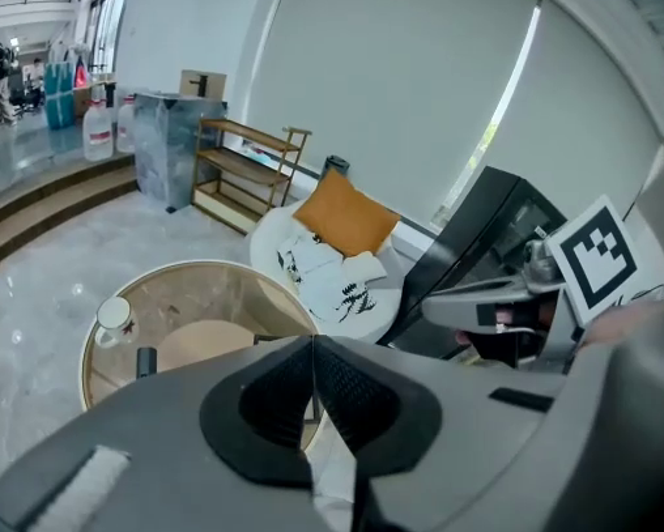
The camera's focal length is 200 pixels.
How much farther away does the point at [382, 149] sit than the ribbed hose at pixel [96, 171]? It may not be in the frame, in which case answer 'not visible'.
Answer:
not visible
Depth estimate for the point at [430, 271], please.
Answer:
roughly 95.8cm
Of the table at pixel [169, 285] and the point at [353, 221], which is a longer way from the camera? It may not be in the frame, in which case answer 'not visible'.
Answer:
the point at [353, 221]
